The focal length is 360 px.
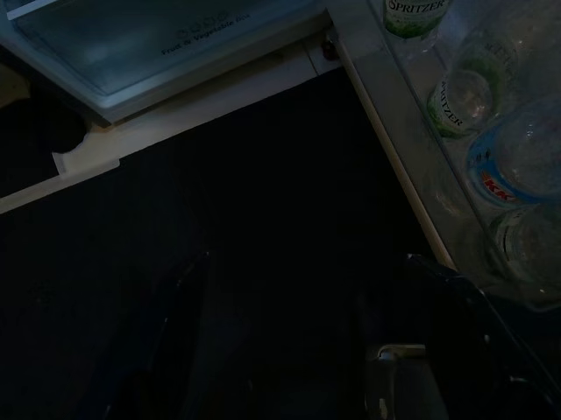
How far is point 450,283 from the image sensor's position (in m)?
0.086

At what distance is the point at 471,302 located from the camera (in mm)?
79

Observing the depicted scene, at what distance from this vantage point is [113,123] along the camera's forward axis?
26.33 inches

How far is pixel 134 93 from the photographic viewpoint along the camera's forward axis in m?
0.614
